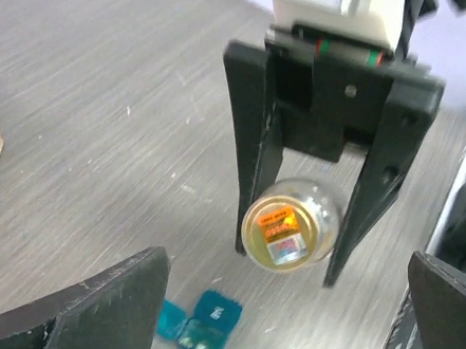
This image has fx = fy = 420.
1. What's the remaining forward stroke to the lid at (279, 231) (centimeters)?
roughly 3.8 cm
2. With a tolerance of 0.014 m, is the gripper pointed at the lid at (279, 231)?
no
